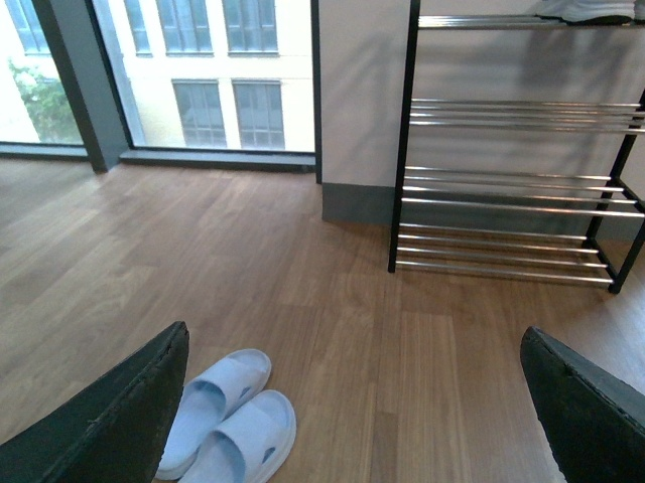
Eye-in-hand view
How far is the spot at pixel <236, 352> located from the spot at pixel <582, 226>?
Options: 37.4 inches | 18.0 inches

37.4 inches

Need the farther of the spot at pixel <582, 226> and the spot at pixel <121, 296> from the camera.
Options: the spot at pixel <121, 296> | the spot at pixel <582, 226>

the spot at pixel <582, 226>

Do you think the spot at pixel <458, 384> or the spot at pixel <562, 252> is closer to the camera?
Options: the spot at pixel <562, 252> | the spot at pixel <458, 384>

the spot at pixel <458, 384>

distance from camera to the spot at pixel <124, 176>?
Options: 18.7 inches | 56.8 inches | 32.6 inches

56.8 inches

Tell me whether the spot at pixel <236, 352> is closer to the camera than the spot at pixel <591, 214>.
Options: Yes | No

Yes

